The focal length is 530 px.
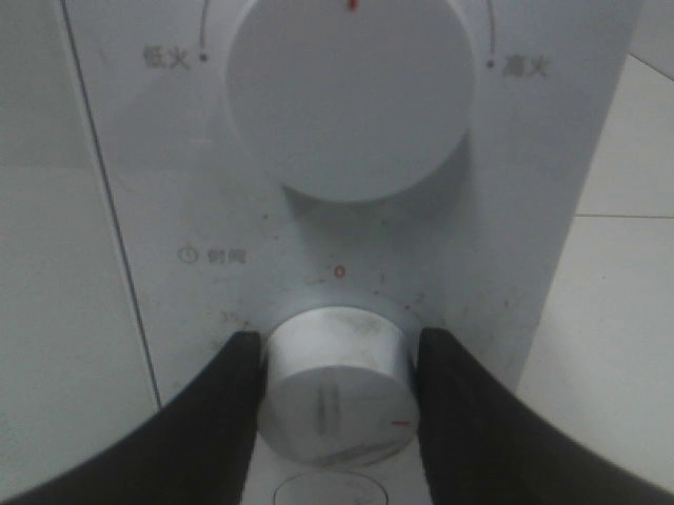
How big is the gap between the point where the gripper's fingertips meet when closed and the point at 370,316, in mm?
14

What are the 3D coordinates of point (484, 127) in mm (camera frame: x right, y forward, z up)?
(28, 98, 19)

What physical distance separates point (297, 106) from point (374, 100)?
0.038ft

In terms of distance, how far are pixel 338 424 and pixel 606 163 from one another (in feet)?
1.54

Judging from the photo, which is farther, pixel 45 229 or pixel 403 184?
pixel 45 229

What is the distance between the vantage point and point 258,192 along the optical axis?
10.5cm

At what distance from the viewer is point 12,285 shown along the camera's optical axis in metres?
0.12

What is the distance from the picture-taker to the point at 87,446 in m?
0.15

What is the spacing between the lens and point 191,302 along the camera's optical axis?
0.396 feet

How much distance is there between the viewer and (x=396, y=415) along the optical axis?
11.3 cm

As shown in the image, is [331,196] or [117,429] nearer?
[331,196]

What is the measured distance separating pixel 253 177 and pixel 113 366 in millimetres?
67

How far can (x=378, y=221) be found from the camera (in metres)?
0.11

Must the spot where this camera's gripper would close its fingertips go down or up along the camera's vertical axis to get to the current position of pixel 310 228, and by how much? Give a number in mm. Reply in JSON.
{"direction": "up", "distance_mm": 32}

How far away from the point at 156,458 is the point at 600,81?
0.09 metres

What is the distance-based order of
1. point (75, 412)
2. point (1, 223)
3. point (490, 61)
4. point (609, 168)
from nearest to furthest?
point (490, 61)
point (1, 223)
point (75, 412)
point (609, 168)

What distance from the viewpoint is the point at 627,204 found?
43.5cm

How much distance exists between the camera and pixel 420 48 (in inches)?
2.96

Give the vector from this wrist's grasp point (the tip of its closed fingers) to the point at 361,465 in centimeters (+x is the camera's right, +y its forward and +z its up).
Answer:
(0.6, 0.1, -2.3)

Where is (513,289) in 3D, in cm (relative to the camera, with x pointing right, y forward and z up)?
(4.0, 12.0, -1.3)

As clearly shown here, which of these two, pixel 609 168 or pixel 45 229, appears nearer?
pixel 45 229

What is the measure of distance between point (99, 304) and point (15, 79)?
0.05 metres

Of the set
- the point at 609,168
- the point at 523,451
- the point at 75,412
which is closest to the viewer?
the point at 523,451

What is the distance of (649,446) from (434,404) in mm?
199

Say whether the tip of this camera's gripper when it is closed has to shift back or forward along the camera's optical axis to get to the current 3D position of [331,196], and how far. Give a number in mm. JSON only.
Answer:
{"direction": "back", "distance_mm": 32}

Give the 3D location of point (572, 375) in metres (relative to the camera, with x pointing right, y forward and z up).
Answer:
(0.124, 0.278, -0.075)

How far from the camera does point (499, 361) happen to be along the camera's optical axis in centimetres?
13.2
